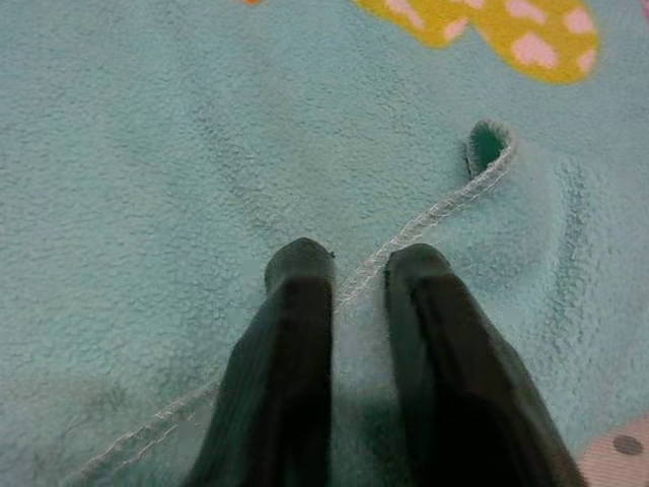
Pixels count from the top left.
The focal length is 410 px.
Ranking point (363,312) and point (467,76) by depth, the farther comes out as point (467,76).
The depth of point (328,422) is 0.06 meters.
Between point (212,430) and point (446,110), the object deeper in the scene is point (446,110).
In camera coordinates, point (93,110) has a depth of 0.11 meters.
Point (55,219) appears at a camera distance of 0.10 meters.
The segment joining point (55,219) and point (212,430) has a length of 0.07 meters.
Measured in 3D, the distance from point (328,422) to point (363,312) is 0.04 meters.
